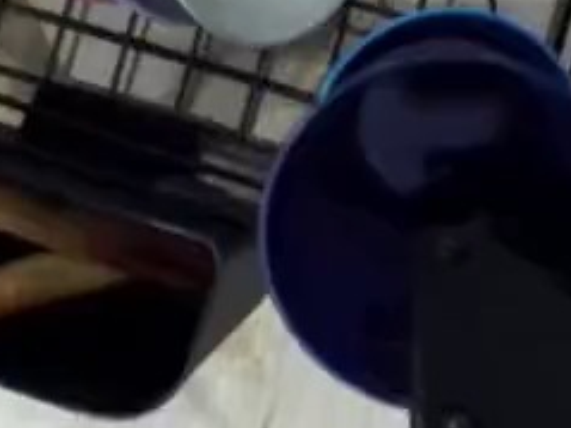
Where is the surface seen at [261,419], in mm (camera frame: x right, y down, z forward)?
(-8, 81, 357)

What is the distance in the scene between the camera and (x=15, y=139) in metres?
0.299

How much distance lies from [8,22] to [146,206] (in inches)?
6.62

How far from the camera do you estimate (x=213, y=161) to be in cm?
34.5

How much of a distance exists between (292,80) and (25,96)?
0.110 m

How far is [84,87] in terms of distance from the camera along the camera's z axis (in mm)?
368

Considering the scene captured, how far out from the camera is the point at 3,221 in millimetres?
247

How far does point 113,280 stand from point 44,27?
0.461 feet

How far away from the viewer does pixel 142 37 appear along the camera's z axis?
362 millimetres

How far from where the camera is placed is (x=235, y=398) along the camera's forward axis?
0.359 metres

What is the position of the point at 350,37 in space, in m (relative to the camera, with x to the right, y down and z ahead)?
(0.026, -0.071, 0.345)

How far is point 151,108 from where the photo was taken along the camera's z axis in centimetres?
35.5

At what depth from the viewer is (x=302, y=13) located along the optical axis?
12.15 inches

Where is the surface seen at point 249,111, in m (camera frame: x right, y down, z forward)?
(-0.014, -0.042, 0.354)

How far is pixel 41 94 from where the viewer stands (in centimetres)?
34.2
